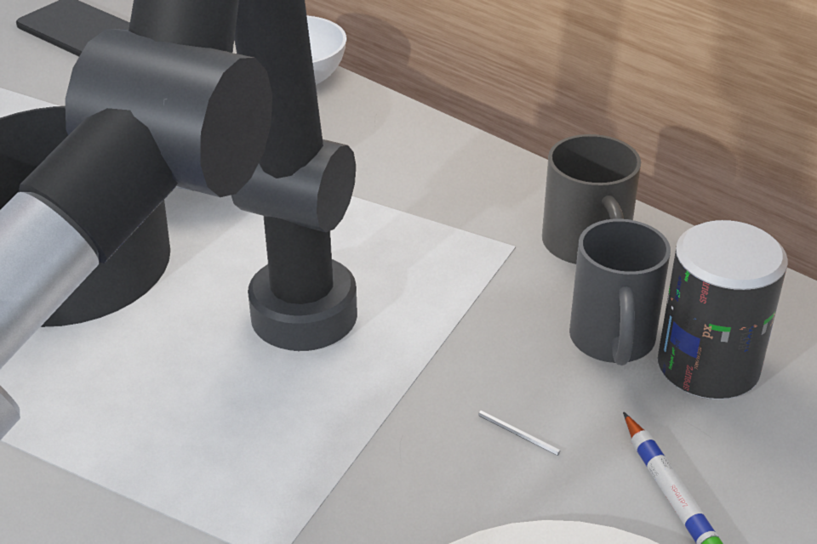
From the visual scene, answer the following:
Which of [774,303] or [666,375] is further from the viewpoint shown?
[666,375]

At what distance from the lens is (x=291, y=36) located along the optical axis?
0.745m

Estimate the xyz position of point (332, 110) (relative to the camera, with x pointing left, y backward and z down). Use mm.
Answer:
(74, -1173, -156)

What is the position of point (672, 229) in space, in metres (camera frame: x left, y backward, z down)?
(-0.222, -1.021, -0.035)

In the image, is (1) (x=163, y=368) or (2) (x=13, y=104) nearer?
(1) (x=163, y=368)

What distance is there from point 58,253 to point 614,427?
46.8 centimetres

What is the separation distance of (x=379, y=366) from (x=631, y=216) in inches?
9.71

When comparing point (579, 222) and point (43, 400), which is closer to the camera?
point (43, 400)

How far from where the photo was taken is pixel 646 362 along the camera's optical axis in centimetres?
89.4

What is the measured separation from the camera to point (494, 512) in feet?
2.571

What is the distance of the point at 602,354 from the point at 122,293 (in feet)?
1.207

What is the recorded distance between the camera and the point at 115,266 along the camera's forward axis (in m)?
0.915

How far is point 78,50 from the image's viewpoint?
125.3 centimetres

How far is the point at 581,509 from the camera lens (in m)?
0.786

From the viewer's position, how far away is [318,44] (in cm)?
123.8

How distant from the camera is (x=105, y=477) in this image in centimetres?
80.7

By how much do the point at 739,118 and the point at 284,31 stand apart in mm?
490
